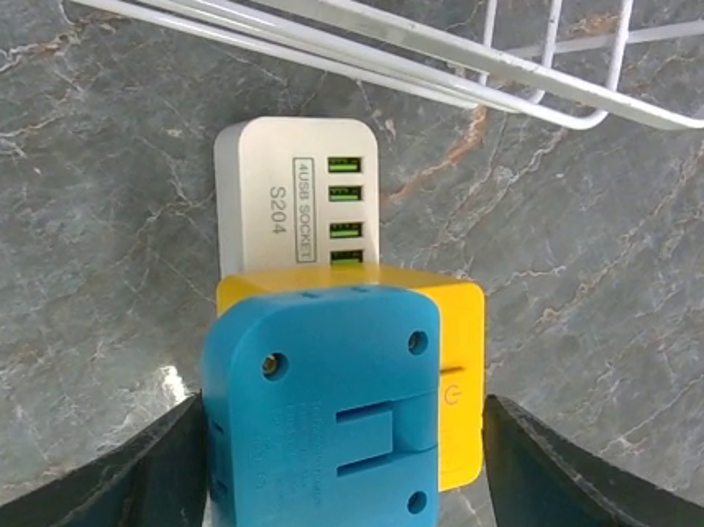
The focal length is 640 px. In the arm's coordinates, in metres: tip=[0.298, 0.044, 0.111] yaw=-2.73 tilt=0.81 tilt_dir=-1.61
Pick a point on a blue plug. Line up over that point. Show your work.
Blue plug: at (320, 378)
Going straight down, the gripper lands at: (348, 411)
Offset right in the picture ≈ -0.011 m
Offset up in the picture ≈ 0.010 m
Picture right, in the arm's axes = (cos(yaw), sin(yaw)) = (cos(-2.73), sin(-2.73)) = (-0.916, -0.400)
Picture up, in the arm's axes = (-sin(yaw), cos(yaw)) = (0.400, -0.916)
Move = offset right × picture right + offset up × picture up = -0.011 × (-0.916, -0.400) + 0.010 × (0.400, -0.916) = (0.014, -0.005) m
Goal = tip + move = (0.298, 0.044) + (0.014, -0.005) = (0.312, 0.039) m
Length of the move = √(0.014² + (-0.005)²) = 0.015 m
Lined up to begin with (within 0.02 m)? 0.015 < 0.02, so yes
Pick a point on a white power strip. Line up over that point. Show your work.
White power strip: at (296, 179)
Going straight down, the gripper lands at: (348, 411)
Offset right in the picture ≈ 0.010 m (measured in the arm's xy plane; from this camera angle, the point appears left of the landing spot)
Offset up in the picture ≈ 0.057 m
Picture right, in the arm's axes = (cos(yaw), sin(yaw)) = (cos(-2.73), sin(-2.73)) = (-0.916, -0.400)
Picture up, in the arm's axes = (-sin(yaw), cos(yaw)) = (0.400, -0.916)
Move = offset right × picture right + offset up × picture up = 0.010 × (-0.916, -0.400) + 0.057 × (0.400, -0.916) = (0.014, -0.056) m
Goal = tip + move = (0.298, 0.044) + (0.014, -0.056) = (0.312, -0.012) m
Length of the move = √(0.014² + (-0.056)²) = 0.058 m
Lined up to begin with (within 0.02 m)? 0.058 ≥ 0.02, so no
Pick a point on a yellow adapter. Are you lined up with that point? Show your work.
Yellow adapter: at (460, 299)
Going straight down, the gripper lands at: (348, 411)
Offset right in the picture ≈ 0.037 m
Offset up in the picture ≈ 0.023 m
Picture right, in the arm's axes = (cos(yaw), sin(yaw)) = (cos(-2.73), sin(-2.73)) = (-0.916, -0.400)
Picture up, in the arm's axes = (-sin(yaw), cos(yaw)) = (0.400, -0.916)
Move = offset right × picture right + offset up × picture up = 0.037 × (-0.916, -0.400) + 0.023 × (0.400, -0.916) = (-0.025, -0.036) m
Goal = tip + move = (0.298, 0.044) + (-0.025, -0.036) = (0.273, 0.008) m
Length of the move = √((-0.025)² + (-0.036)²) = 0.044 m
Lined up (within 0.02 m)? 0.044 ≥ 0.02, so no
